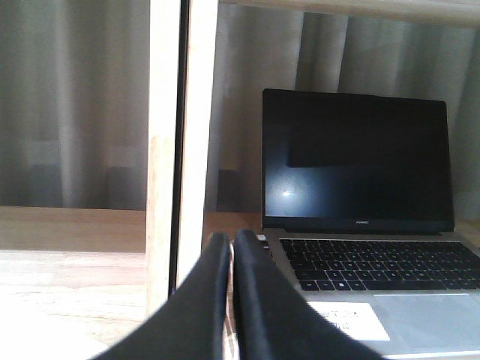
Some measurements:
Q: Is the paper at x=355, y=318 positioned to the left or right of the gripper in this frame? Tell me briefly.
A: For alignment with the paper at x=355, y=318, the direction of travel is right.
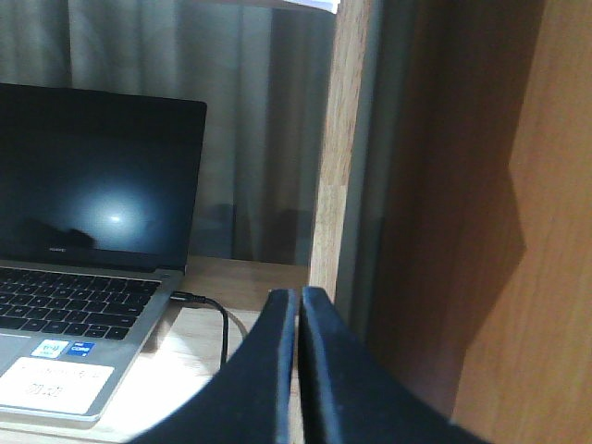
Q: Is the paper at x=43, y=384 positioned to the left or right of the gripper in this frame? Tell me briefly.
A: For alignment with the paper at x=43, y=384, the direction of travel is left.
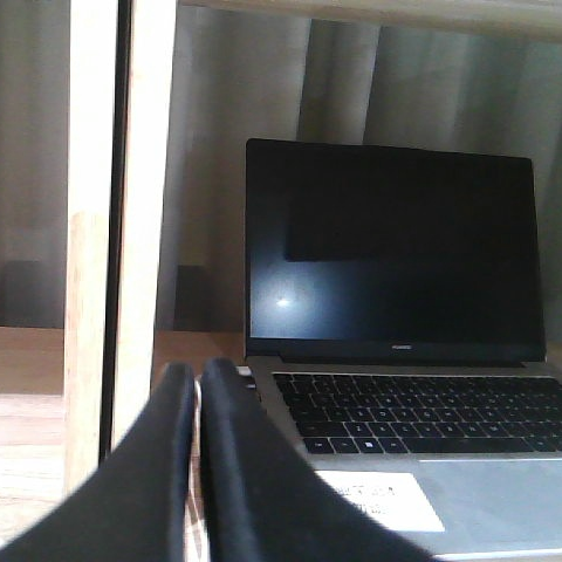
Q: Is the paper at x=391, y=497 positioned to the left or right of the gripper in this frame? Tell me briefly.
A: For alignment with the paper at x=391, y=497, the direction of travel is right.
